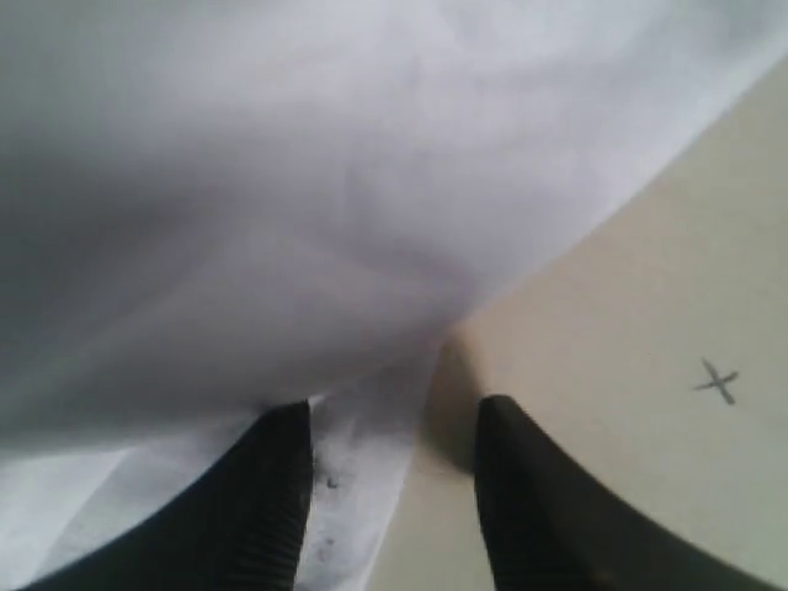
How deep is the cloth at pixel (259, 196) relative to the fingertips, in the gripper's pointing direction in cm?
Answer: 1.7
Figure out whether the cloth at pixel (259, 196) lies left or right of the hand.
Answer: left
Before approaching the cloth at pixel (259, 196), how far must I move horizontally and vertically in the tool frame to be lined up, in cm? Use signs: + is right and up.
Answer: -2.8, 4.6
